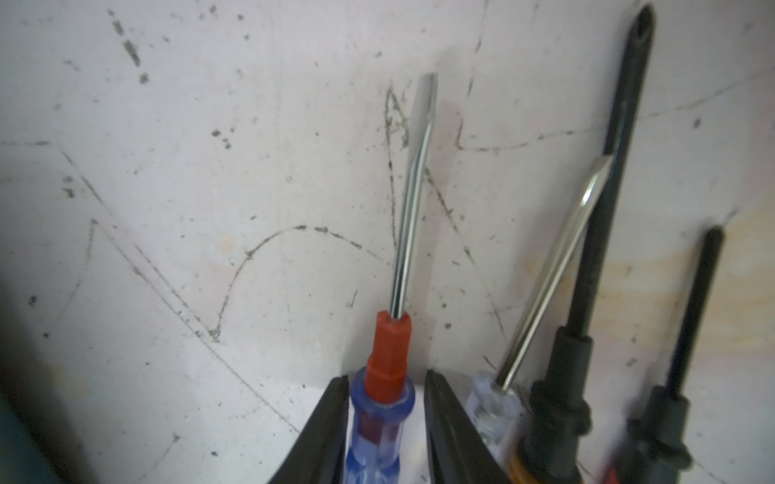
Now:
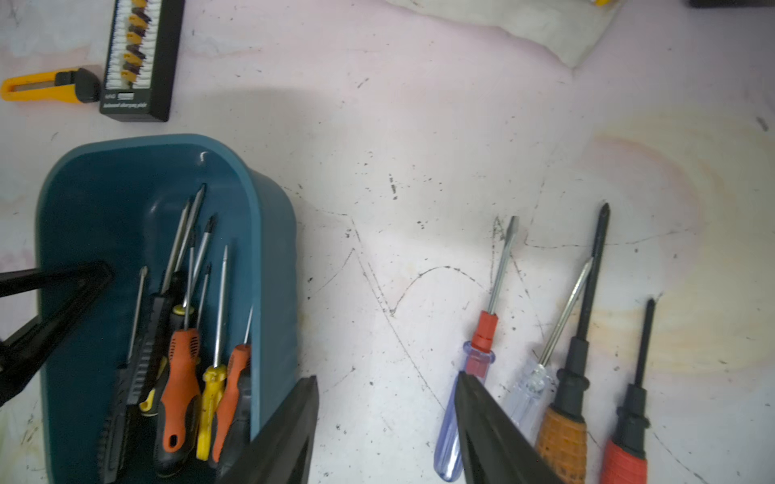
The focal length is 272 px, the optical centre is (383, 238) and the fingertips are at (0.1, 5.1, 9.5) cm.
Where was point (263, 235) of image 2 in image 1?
out of view
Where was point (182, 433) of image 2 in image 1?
out of view
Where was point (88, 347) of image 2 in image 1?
out of view
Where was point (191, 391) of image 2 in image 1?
out of view
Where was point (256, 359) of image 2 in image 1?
out of view
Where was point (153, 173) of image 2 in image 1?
out of view
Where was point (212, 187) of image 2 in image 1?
out of view
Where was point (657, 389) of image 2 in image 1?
[697, 384]
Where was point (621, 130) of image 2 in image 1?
out of view
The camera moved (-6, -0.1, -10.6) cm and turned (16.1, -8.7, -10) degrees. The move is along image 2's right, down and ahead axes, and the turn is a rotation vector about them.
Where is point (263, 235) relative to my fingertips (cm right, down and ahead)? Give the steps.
Match in image 1: out of view, so can't triangulate
Depth by eye ≈ 14.5 cm
Right of the camera = (x − centre x) × depth / focal length = (263 − 383) × 14.5 / 272 = -6.4 cm
Down from the camera = (y − centre y) × depth / focal length = (235 − 238) × 14.5 / 272 = -0.2 cm
Offset = (right, down, depth) − fingertips = (-6.4, -0.2, 14.5) − (0.1, 5.1, 9.5) = (-6.5, -5.3, 5.0) cm
If I closed now, would that point be between the fingertips? no
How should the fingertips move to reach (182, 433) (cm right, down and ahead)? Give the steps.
Match in image 1: out of view, so can't triangulate
Depth by eye ≈ 19.1 cm
Right of the camera ≈ -14.1 cm
Down from the camera ≈ 12.9 cm
Offset = (right, down, depth) − fingertips = (-14.1, 12.9, 19.1) − (0.1, 5.1, 9.5) = (-14.2, 7.8, 9.6) cm
If I closed now, would that point be between the fingertips? no
